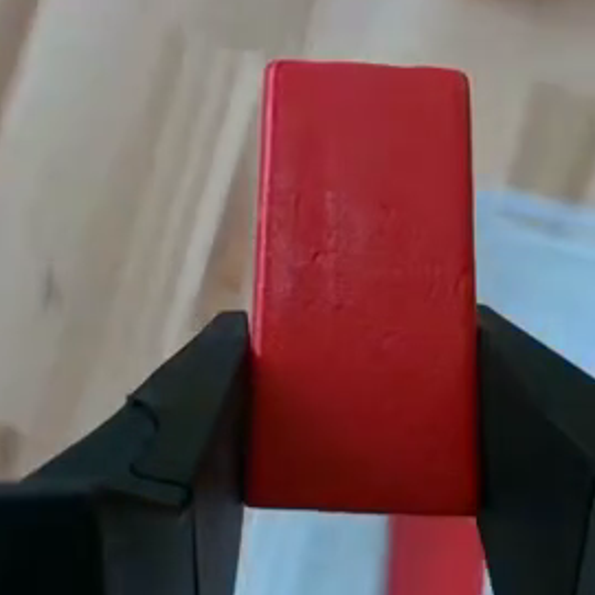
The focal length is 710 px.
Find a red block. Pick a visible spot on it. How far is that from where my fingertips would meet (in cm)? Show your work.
Where the fingertips would meet: at (353, 348), depth: about 11.0 cm
Red block: at (363, 429), depth: about 8.7 cm
Ahead = object depth - fingertip depth = 8.7 - 11.0 = -2.3 cm
Right of the fingertips: about -0.1 cm
Down from the fingertips: about 0.6 cm
Straight-line distance = sqrt(ahead^2 + right^2 + down^2) = sqrt((-2.3)^2 + (-0.1)^2 + 0.6^2) = 2.4 cm
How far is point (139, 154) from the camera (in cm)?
25.3
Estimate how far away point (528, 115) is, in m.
0.25
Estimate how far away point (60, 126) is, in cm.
25.5
